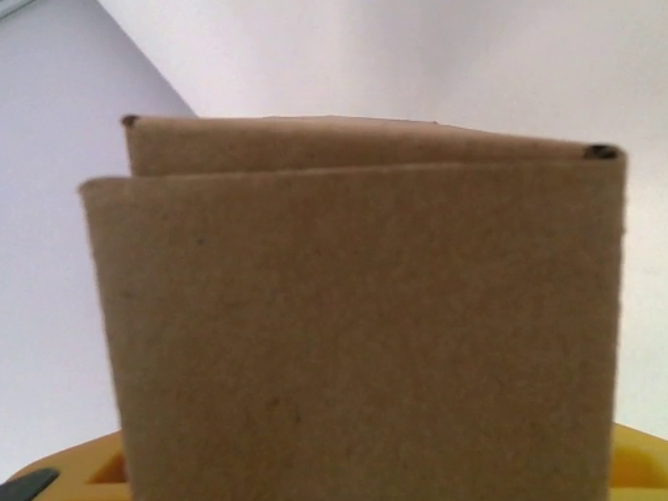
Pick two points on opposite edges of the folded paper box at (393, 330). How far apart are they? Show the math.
Actual size ≈ 5.0 cm
Opposite edges: (105, 327), (616, 333)
Size in pixels = √((616 − 105)² + (333 − 327)²) = 511 px
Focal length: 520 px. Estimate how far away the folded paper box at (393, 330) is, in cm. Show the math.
Depth = focal length × actual size ÷ size in pixels = 520 × 5.0 ÷ 511 = 5.1 cm
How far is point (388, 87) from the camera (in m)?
0.27
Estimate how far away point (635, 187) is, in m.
0.19
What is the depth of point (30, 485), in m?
0.06
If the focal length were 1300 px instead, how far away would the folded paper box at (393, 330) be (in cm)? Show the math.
Depth = focal length × actual size ÷ size in pixels = 1300 × 5.0 ÷ 511 = 12.7 cm
